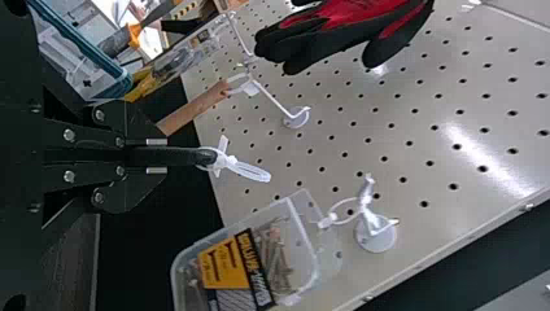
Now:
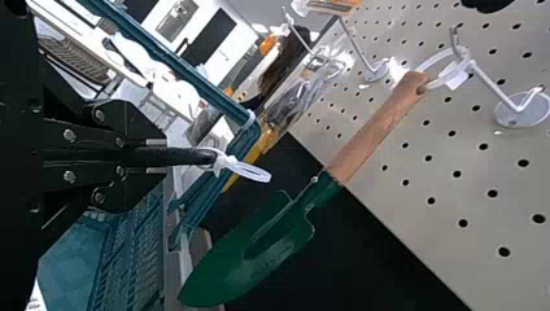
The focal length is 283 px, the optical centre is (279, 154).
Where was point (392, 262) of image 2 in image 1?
[205, 189]
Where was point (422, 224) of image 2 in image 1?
[222, 170]
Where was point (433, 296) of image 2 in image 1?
[215, 209]
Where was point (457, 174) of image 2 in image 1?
[252, 145]
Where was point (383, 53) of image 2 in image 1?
hidden
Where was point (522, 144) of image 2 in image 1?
[284, 138]
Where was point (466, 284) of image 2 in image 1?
[225, 204]
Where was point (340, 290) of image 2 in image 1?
[172, 200]
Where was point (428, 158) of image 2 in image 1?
[246, 131]
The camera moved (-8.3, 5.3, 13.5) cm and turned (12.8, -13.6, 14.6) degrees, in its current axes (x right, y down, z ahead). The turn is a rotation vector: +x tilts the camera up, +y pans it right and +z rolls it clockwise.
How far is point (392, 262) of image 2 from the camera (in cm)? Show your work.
Match in image 1: (205, 189)
Lens distortion: small
Corrected for the turn = (205, 189) rotated by (-12.8, 13.6, -14.6) degrees = (291, 264)
Shift in x = 291 - 392 = -101 px
Pixels from centre = 291 - 279 = 12 px
Depth = (focal length * move right - pixels from centre * move ahead) / shift = (283 * (-8.3) - 12 * 13.5) / (-101) = (-2348.9 - 162) / (-101) = -2510.9 / (-101) = 24.9 cm
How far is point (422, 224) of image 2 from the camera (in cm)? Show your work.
Match in image 1: (222, 170)
Lens distortion: small
Corrected for the turn = (222, 170) rotated by (-12.8, 13.6, -14.6) degrees = (303, 240)
Shift in x = 303 - 422 = -119 px
Pixels from centre = 303 - 279 = 24 px
Depth = (focal length * move right - pixels from centre * move ahead) / shift = (283 * (-8.3) - 24 * 13.5) / (-119) = (-2348.9 - 324) / (-119) = -2672.9 / (-119) = 22.5 cm
